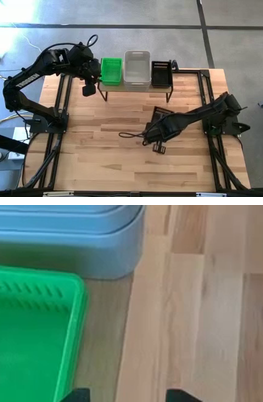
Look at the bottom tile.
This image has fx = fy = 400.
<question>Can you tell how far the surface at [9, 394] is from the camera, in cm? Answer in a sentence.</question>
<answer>From where the picture was taken, the surface at [9, 394] is about 27.9 cm away.</answer>
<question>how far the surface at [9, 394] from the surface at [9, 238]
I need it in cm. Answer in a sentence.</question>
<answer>The segment joining the surface at [9, 394] and the surface at [9, 238] has a length of 11.3 cm.</answer>
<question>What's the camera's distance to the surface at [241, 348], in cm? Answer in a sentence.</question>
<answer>From the viewpoint of this photo, the surface at [241, 348] is 43.2 cm away.</answer>
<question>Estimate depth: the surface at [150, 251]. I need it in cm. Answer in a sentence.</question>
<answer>The surface at [150, 251] appears at a camera distance of 48.0 cm.</answer>
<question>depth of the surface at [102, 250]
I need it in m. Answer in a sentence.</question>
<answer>The distance from the camera to the surface at [102, 250] is 0.251 m.</answer>
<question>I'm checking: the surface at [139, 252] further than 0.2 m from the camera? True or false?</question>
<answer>true</answer>
